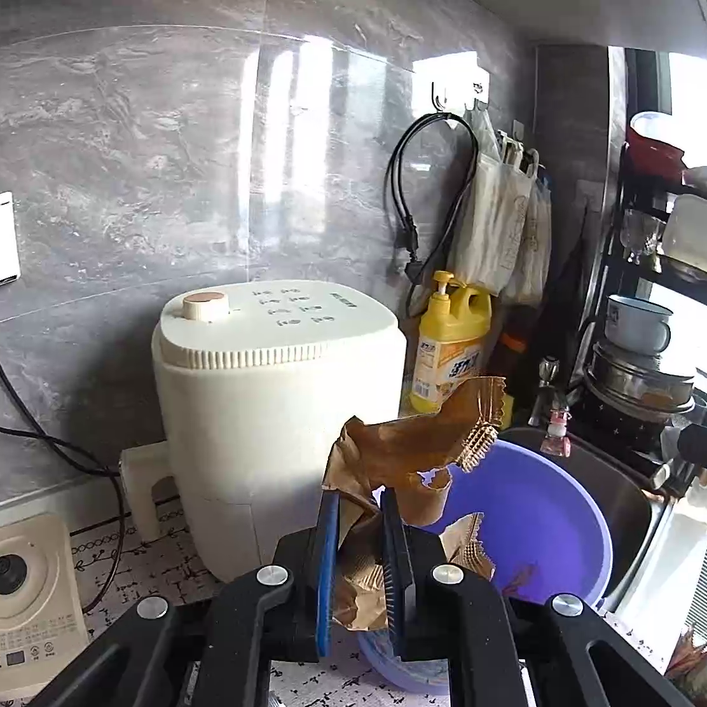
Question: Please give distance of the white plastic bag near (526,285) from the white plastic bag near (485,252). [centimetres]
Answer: 13.5 centimetres

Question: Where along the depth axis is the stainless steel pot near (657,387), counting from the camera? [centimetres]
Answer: 50.7 centimetres

